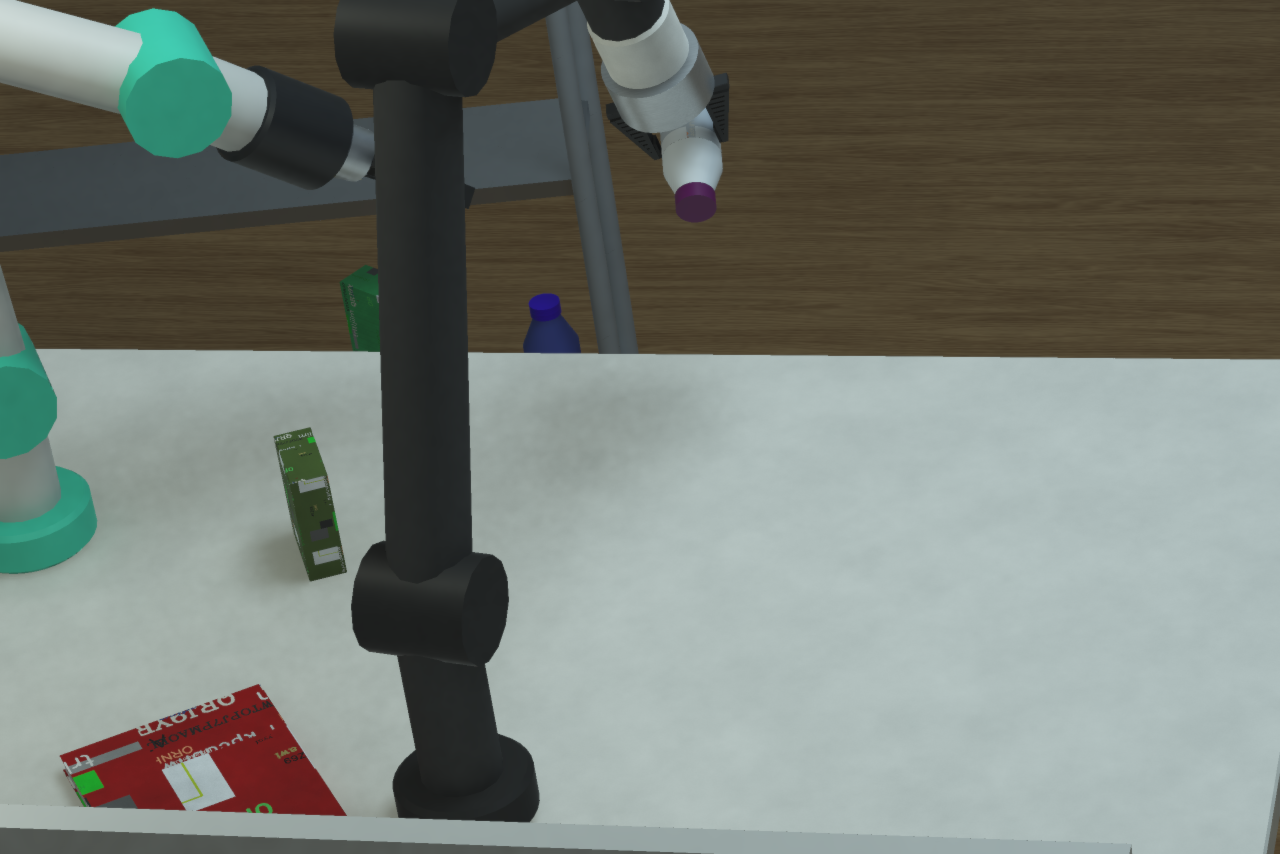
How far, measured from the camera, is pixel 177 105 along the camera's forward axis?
325.2 cm

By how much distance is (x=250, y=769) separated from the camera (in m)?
3.19

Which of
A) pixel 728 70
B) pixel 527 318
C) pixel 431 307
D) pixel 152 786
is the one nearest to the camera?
pixel 431 307

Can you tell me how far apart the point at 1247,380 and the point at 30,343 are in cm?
91.8

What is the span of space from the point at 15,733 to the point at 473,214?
7.460ft

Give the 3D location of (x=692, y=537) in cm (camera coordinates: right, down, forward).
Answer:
(3.9, 8.2, 337.8)

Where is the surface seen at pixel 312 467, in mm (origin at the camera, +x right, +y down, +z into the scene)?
(-241, 30, 3359)

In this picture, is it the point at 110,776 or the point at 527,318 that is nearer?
the point at 110,776

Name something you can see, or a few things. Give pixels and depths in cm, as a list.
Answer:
- box (310, 504): 335.9 cm

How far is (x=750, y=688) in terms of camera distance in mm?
3212

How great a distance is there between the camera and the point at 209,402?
3.62m

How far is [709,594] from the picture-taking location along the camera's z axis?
331.4 cm

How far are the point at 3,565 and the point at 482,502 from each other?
36.5 centimetres

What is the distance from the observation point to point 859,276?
5.26 metres

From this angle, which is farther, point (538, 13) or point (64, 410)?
point (64, 410)

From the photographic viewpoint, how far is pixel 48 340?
17.633 ft

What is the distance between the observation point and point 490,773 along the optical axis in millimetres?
3095

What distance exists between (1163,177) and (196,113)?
7.524 ft
